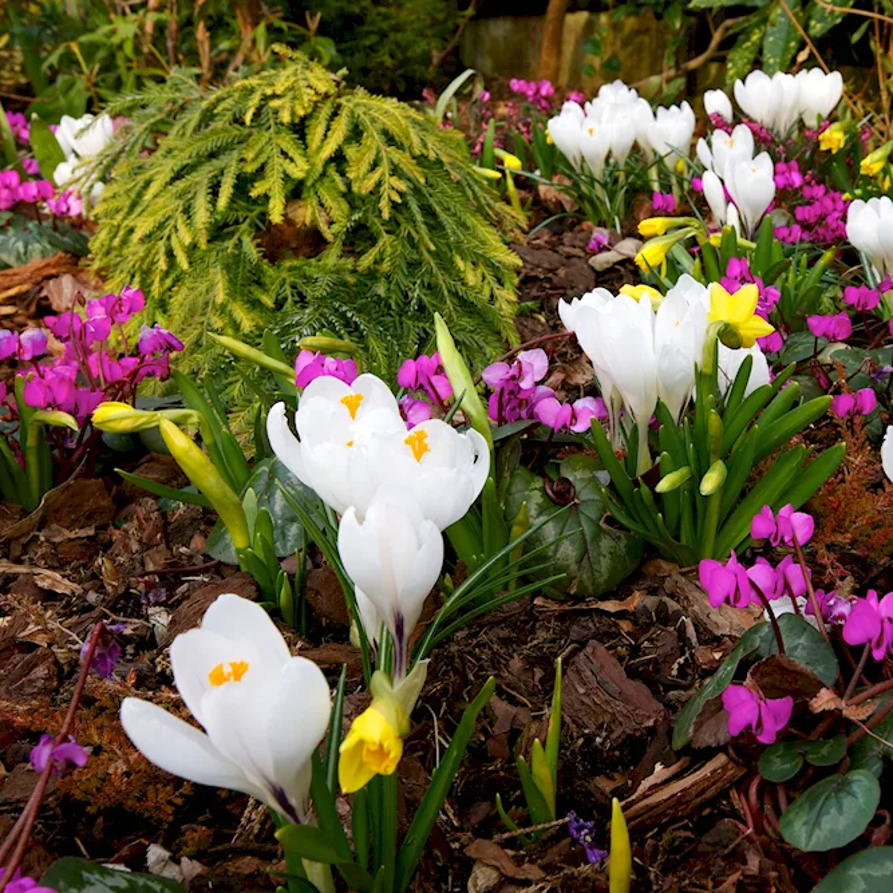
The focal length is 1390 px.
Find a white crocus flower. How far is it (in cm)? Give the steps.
Position in the image: (237, 710)
Edge pixels: (202, 619), (291, 820)
Apparent span = sqrt((291 - 202)^2 + (820 - 619)^2) = 220 px
True span ≈ 5.4 cm
Depth = focal length * true span / apparent span = 1390 * 5.4 / 220 = 34.1 cm
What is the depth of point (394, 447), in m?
0.393
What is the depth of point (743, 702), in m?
0.400
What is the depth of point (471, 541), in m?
0.506
